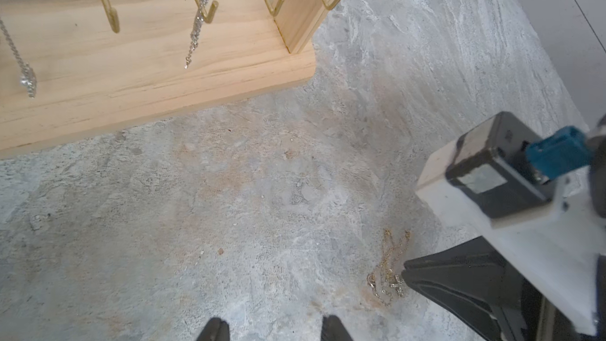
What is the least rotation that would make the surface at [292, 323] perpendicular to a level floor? roughly 90 degrees
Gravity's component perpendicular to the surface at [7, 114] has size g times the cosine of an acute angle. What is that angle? roughly 6 degrees
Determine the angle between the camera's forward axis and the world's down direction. roughly 33 degrees
